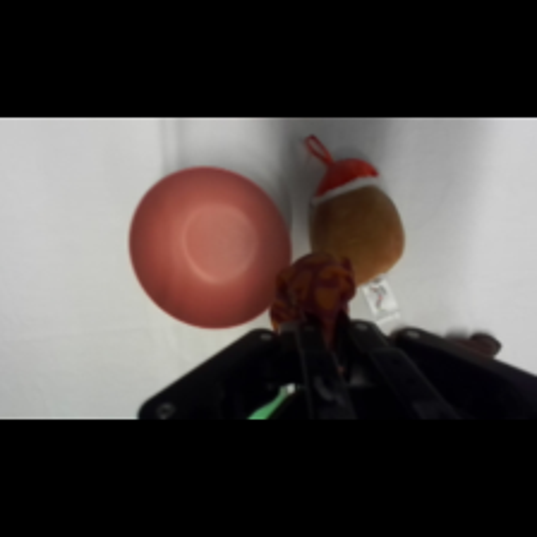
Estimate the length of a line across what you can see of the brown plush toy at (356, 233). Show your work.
Actual size ≈ 13.2 cm
Opposite edges: (355, 160), (358, 287)
Size in pixels = √((358 − 355)² + (287 − 160)²) = 127 px
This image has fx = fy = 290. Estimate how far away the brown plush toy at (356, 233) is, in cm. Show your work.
Distance from the camera = focal length × actual size ÷ size in pixels = 290 × 13.2 ÷ 127 = 30.1 cm
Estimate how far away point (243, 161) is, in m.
0.34
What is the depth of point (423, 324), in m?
0.37
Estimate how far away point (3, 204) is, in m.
0.37
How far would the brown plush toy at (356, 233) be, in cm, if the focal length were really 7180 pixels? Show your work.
Distance from the camera = focal length × actual size ÷ size in pixels = 7180 × 13.2 ÷ 127 = 746.3 cm
